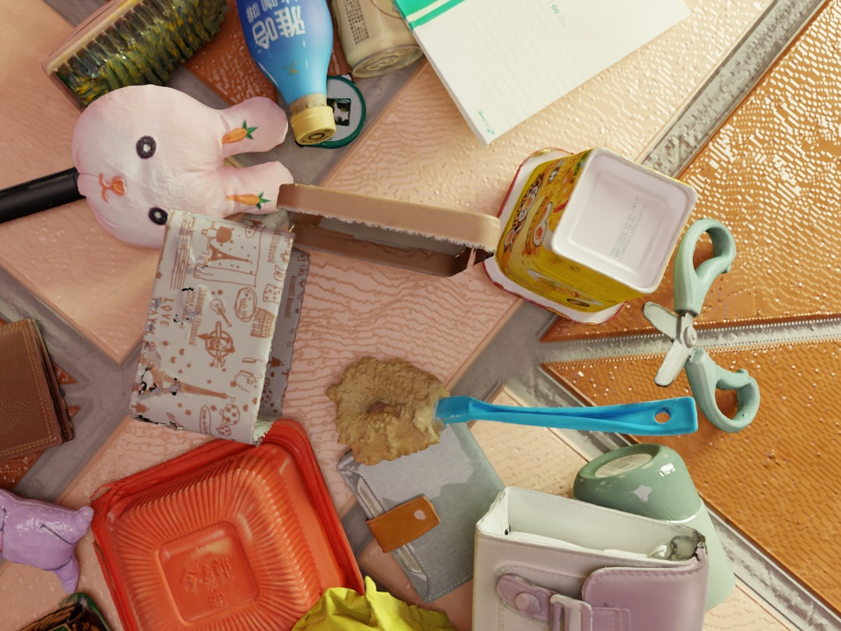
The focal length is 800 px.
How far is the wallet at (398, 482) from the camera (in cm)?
60.9
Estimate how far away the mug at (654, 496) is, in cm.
59.2
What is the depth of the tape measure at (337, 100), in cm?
61.4
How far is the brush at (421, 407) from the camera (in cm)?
56.3
